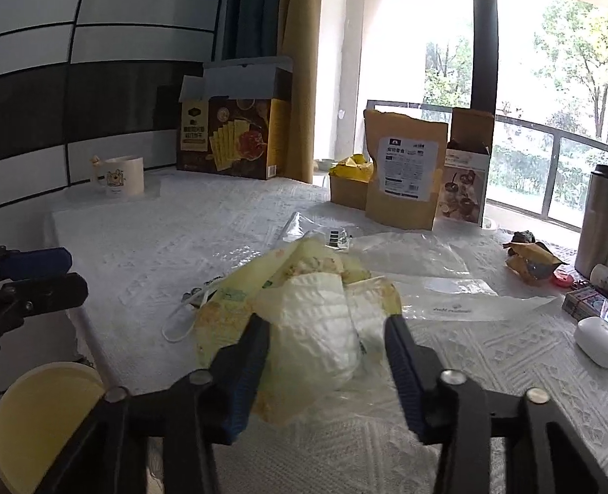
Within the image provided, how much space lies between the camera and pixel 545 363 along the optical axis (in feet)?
0.543

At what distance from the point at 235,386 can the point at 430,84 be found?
2.520 metres

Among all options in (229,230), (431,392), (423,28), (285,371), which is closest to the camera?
(431,392)

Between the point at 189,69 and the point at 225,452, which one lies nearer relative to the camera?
the point at 225,452

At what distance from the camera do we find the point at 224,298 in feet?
0.567

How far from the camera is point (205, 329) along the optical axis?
16.5 centimetres

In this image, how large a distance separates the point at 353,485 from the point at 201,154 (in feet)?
2.858

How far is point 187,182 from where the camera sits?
723 mm

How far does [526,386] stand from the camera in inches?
5.90

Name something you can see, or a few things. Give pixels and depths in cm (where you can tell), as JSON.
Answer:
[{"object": "yellow tissue pack", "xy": [311, 329], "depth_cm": 9.3}, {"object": "yellow bin", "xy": [44, 422]}, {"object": "bench", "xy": [490, 368], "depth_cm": 17.4}]

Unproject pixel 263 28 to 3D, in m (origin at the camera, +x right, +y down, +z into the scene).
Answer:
(-0.137, -0.663, 0.727)

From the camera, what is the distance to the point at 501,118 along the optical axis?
1671 mm

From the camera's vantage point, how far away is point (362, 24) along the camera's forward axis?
191.1 cm

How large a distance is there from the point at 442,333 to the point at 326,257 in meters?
0.158

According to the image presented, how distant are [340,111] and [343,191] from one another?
202.4 cm

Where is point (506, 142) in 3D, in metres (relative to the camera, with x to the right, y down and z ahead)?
(1.447, -0.754, 1.698)

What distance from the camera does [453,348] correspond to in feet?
0.657

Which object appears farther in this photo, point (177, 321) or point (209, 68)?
point (209, 68)
